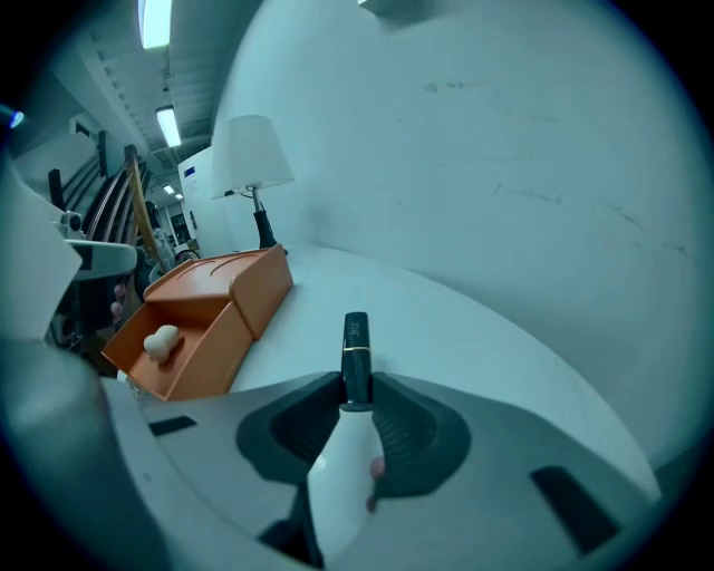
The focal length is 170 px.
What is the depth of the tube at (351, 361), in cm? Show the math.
Physical size ≈ 2.0 cm
Edge pixels: (341, 361), (370, 361)
Size in pixels = 370 − 341 = 29 px
Depth = focal length × physical size ÷ size in pixels = 170 × 2.0 ÷ 29 = 11.7 cm
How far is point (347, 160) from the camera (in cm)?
31.6
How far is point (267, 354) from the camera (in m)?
0.17
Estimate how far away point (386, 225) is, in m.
0.32
